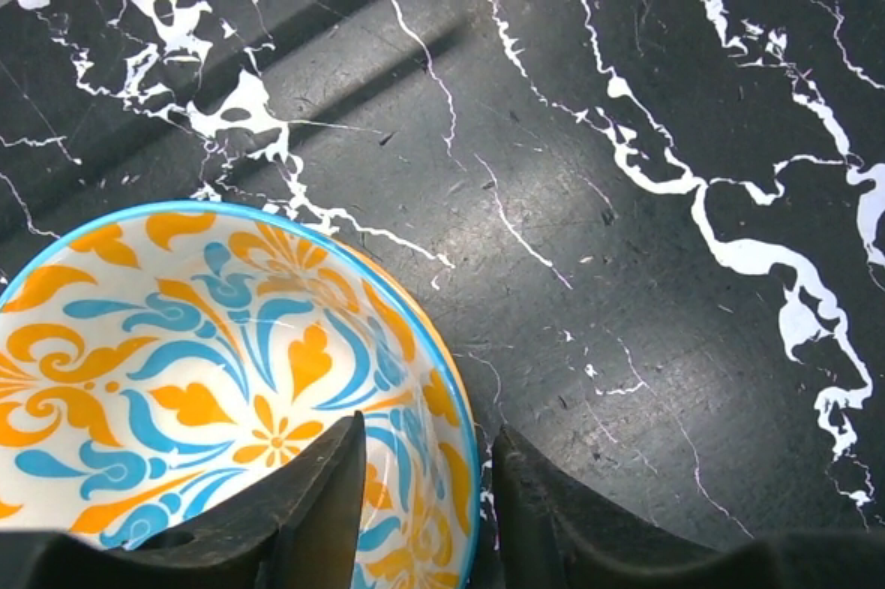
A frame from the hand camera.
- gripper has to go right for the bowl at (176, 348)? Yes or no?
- No.
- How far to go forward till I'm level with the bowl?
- 32 mm.
